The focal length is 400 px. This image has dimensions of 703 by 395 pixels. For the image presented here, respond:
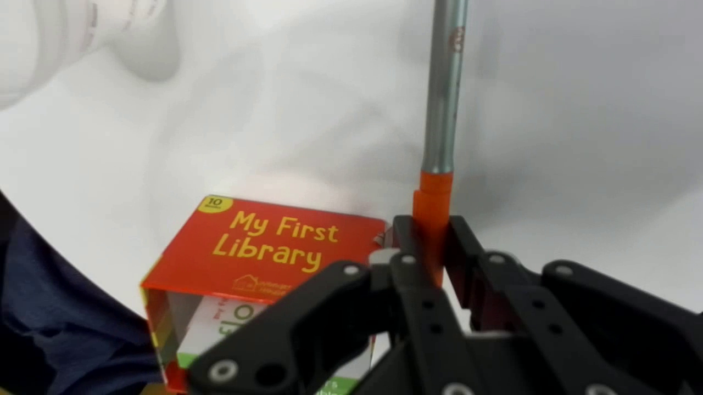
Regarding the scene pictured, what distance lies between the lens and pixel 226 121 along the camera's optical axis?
0.886 ft

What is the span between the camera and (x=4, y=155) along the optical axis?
292 mm

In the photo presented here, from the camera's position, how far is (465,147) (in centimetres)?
26.3

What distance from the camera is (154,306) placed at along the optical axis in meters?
0.232

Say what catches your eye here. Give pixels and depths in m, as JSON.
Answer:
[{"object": "marker", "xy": [444, 92], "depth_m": 0.146}, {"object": "cup", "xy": [72, 44], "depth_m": 0.150}]

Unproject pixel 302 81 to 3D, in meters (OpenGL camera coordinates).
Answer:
(-0.032, 0.073, -0.250)

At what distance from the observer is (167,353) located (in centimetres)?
24.7

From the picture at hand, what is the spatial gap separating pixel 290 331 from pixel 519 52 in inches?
8.07

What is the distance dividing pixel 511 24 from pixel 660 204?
6.45 inches

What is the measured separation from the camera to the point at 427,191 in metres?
0.159

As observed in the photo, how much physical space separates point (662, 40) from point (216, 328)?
29.0 cm

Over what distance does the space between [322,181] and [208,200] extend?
8.6 cm

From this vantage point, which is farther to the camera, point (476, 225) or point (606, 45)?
point (476, 225)

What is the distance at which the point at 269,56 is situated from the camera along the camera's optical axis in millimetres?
243

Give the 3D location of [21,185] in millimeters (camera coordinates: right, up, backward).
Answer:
(-252, 10, -307)

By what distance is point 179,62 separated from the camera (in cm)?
24.8

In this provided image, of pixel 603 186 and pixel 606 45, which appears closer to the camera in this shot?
pixel 606 45

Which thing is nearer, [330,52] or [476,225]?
[330,52]
